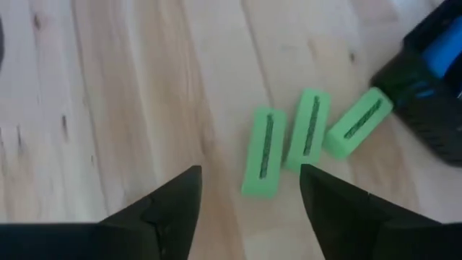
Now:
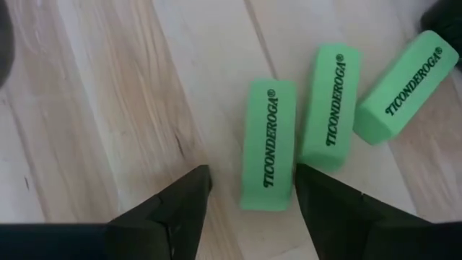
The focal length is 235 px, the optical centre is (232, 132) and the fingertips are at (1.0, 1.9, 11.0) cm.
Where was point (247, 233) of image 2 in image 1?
[245, 216]
